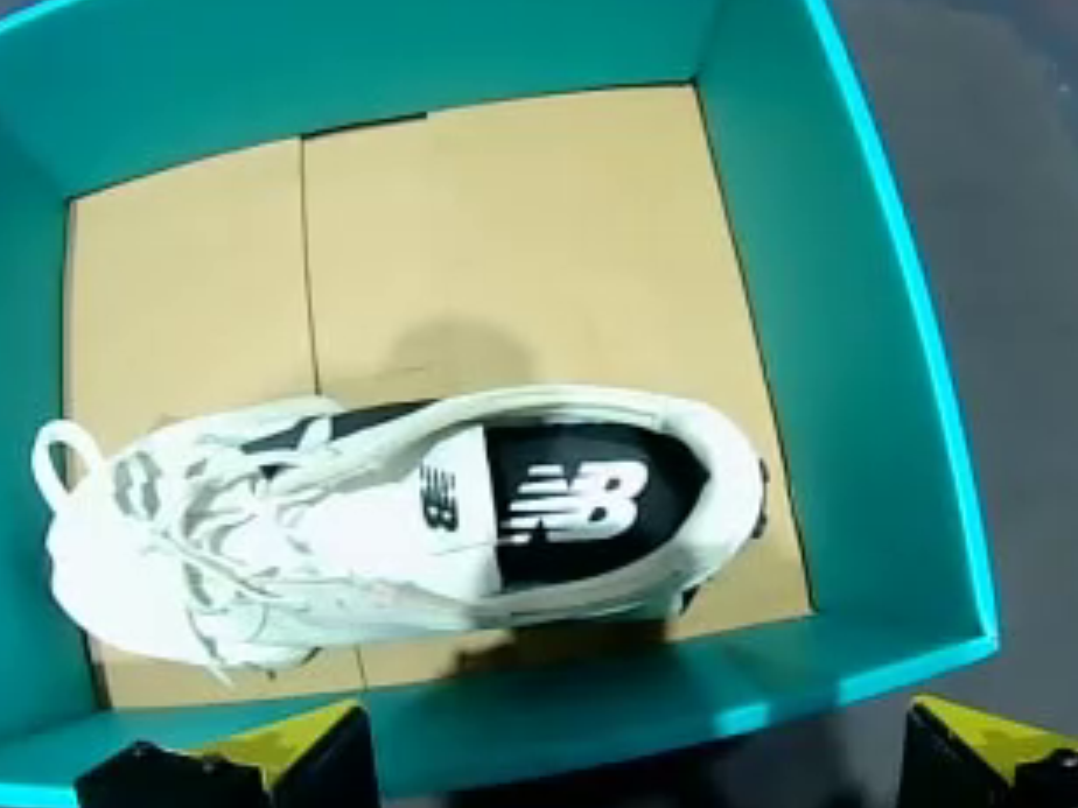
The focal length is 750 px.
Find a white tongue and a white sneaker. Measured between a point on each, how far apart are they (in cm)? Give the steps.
White tongue: pixel (425, 526), depth: about 22.1 cm
White sneaker: pixel (278, 533), depth: about 22.9 cm
Offset in the image plane: about 5.6 cm
Depth offset = 22.9 - 22.1 = 0.8 cm
Total distance = sqrt(offset in the image plane^2 + depth offset^2) = sqrt(5.6^2 + 0.8^2) = 5.7 cm
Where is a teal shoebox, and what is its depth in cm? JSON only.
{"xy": [393, 12], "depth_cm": 26.6}
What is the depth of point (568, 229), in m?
0.348
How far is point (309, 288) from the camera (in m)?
0.322
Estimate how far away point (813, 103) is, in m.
0.255
